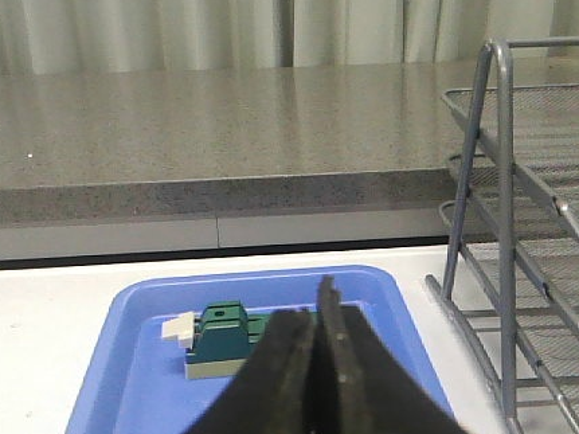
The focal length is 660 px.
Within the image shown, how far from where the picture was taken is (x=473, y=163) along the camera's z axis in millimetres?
564

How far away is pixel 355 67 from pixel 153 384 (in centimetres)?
88.6

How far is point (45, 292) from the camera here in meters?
0.703

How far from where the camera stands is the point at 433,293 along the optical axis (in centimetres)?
66.2

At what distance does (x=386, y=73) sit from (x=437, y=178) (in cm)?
55.2

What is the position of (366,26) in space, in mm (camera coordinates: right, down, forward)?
(151, -376, 1285)

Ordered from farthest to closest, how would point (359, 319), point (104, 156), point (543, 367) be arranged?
point (104, 156), point (543, 367), point (359, 319)

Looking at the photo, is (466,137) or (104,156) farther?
(104,156)

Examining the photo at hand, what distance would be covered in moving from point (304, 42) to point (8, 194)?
74.4cm

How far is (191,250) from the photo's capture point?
2.516 ft

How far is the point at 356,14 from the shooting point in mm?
1270

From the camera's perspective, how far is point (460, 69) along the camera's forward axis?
1234 millimetres

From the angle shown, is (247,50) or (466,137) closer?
(466,137)

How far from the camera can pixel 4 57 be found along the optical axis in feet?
4.317

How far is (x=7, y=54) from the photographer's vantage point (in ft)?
4.317

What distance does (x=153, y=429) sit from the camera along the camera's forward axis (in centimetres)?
50.1

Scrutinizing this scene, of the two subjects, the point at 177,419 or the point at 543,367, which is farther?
the point at 177,419

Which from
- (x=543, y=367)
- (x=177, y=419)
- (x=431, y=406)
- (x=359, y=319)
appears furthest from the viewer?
(x=177, y=419)

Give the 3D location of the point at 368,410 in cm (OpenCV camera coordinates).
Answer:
(0.9, 2.2, 7.4)

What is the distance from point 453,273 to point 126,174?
37.9 cm

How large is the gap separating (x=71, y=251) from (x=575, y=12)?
111.3 cm

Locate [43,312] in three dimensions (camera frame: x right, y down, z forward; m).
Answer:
(-0.242, 0.094, 0.668)

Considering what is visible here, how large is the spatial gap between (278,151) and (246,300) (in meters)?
0.237
